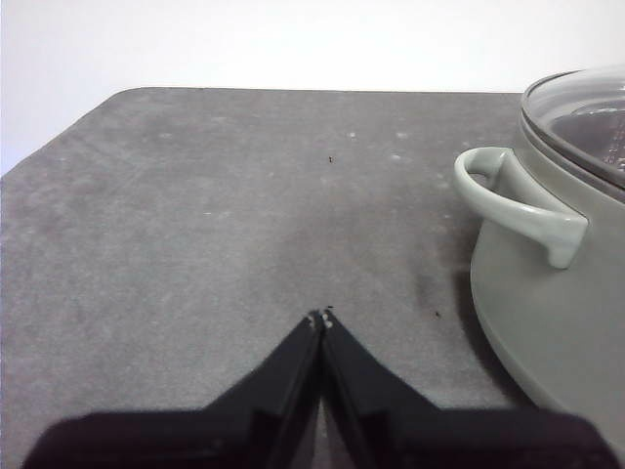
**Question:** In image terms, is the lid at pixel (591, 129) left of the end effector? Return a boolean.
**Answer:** False

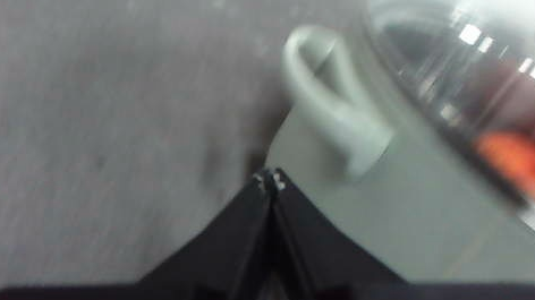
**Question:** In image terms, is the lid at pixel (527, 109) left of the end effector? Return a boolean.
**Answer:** False

